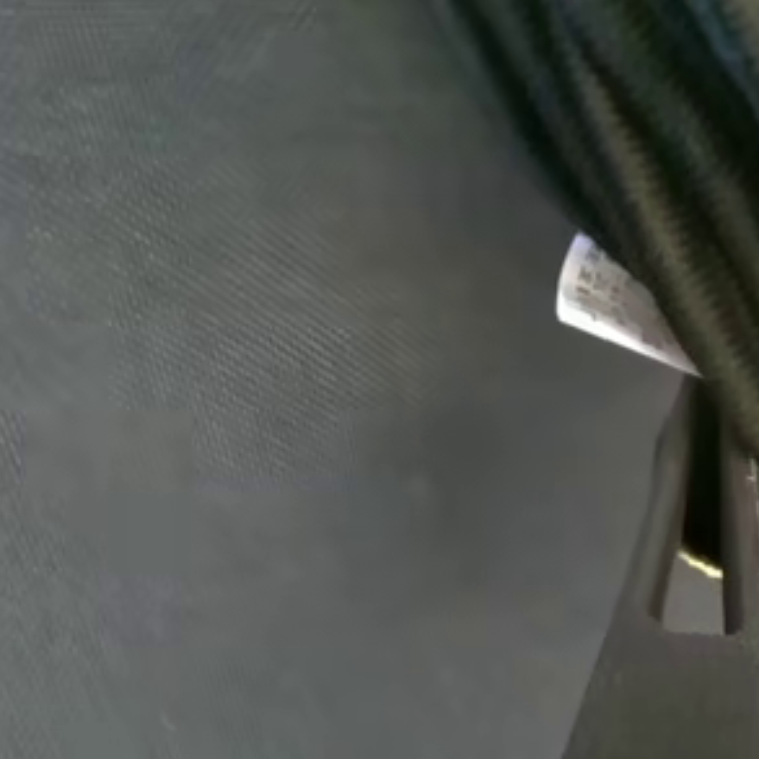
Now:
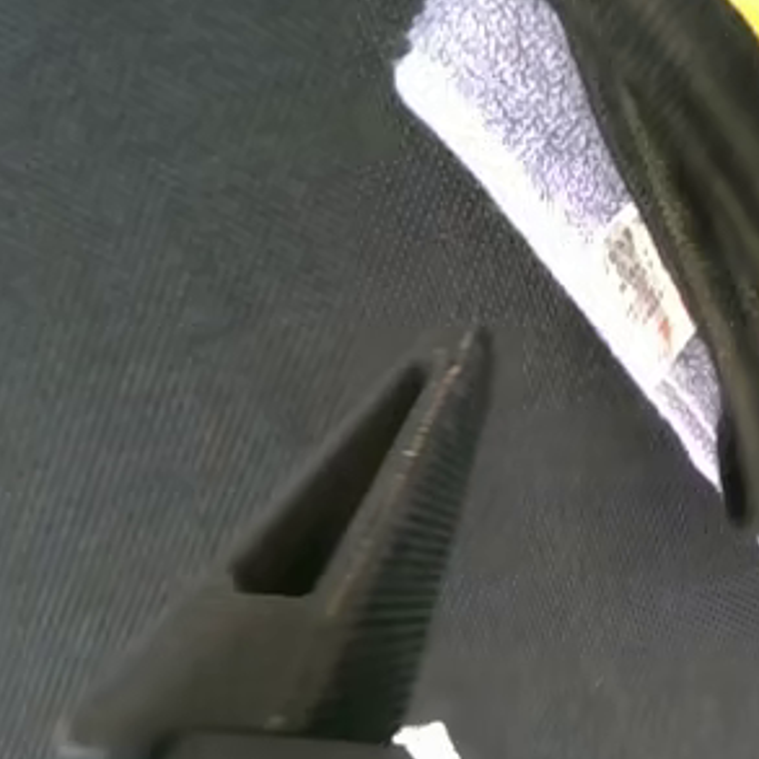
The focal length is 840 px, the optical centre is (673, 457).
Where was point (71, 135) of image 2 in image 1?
out of view
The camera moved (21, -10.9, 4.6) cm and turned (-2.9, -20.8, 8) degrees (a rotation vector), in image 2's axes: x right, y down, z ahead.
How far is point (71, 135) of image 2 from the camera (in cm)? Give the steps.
Match in image 1: out of view, so can't triangulate
Depth: about 13.3 cm
